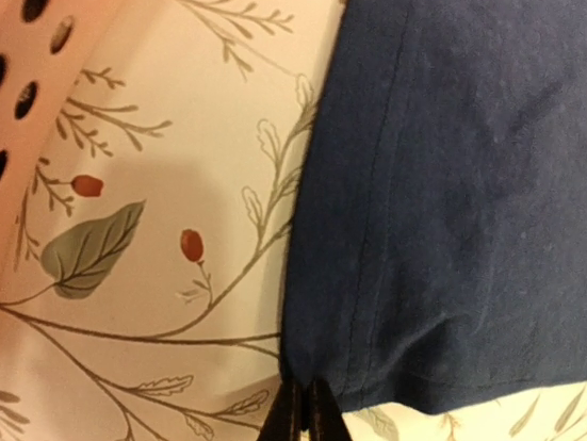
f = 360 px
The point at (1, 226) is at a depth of 66 mm.
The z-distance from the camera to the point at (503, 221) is 114 mm.
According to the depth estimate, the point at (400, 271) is 103 mm from the camera.
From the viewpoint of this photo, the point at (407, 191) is 103 mm away.
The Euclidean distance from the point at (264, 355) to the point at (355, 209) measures 47 mm.
